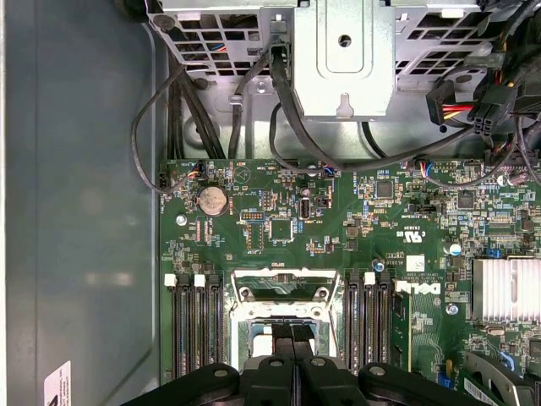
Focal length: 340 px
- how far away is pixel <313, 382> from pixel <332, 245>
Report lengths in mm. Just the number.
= 148
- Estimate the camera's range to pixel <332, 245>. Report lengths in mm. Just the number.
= 240
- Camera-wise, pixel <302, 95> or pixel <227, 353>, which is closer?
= pixel <302, 95>
